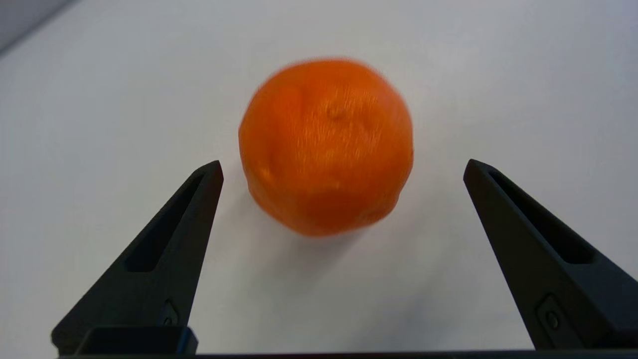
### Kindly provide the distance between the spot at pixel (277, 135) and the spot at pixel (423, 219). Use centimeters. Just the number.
10.9

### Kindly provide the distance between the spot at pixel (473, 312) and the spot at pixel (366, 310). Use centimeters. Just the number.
5.9

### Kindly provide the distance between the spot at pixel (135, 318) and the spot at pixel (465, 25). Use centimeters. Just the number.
23.4

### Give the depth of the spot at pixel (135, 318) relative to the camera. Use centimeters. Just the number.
6.3

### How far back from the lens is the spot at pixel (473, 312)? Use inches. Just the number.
6.9

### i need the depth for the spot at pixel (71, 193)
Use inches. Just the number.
7.0

